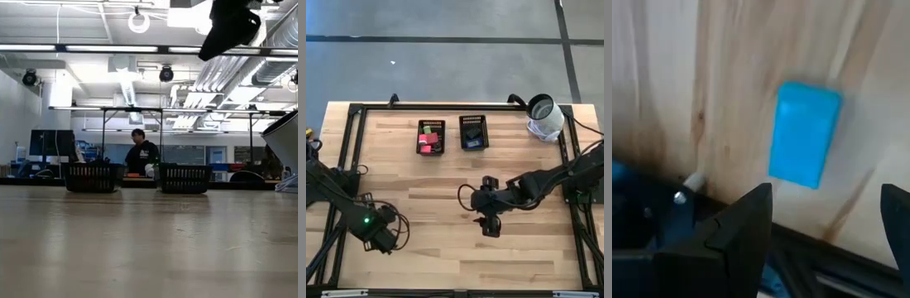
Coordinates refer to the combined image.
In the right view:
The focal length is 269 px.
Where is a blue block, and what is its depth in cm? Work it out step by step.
Position in the image: (804, 135)
Opposite edges: (774, 128), (831, 141)
Size in the image = sqrt((831 - 774)^2 + (141 - 128)^2) = 58 px
True size: about 3.7 cm
Distance from the camera = focal length * true size / size in the image = 269 * 3.7 / 58 = 17.2 cm
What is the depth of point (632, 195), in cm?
21.9
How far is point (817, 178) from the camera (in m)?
0.181
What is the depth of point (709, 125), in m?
0.196
